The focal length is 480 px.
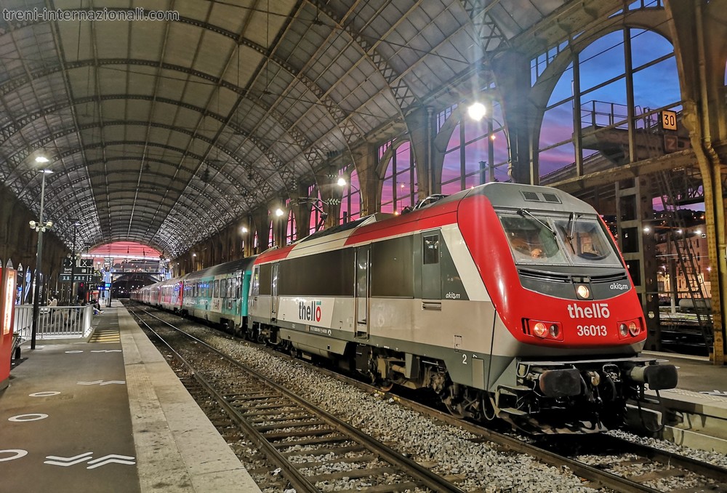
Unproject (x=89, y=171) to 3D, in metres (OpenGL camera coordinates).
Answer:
(-27.20, 7.48, -47.69)

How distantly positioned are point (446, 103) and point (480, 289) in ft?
56.6

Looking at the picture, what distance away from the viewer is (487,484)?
5191 millimetres

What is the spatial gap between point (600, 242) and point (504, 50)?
477 inches

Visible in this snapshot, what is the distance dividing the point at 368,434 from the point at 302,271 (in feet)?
22.6

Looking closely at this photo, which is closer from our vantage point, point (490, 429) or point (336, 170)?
point (490, 429)

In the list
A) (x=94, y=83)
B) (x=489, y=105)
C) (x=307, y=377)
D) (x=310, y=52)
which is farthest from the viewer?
(x=94, y=83)

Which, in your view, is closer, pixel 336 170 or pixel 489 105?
pixel 489 105

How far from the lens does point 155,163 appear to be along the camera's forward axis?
48312mm

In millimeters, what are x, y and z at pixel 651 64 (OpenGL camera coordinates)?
(8218, 5205, -13719)

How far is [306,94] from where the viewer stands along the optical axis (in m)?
28.2

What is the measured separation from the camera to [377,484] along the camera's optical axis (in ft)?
17.5

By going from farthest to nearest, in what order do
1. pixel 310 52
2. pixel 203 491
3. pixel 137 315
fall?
pixel 137 315 > pixel 310 52 > pixel 203 491

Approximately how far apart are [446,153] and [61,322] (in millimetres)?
18240

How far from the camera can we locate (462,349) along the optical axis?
22.2ft

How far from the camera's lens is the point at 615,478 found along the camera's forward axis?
502 cm

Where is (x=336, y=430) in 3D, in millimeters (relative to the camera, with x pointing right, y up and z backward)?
(-418, -2816, -7363)

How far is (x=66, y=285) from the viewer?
70.6m

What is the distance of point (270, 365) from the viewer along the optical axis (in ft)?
46.2

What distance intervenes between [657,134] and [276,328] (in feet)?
43.7

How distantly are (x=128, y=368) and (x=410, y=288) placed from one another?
8486 mm

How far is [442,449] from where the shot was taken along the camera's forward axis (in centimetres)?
626

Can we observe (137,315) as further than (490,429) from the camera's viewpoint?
Yes
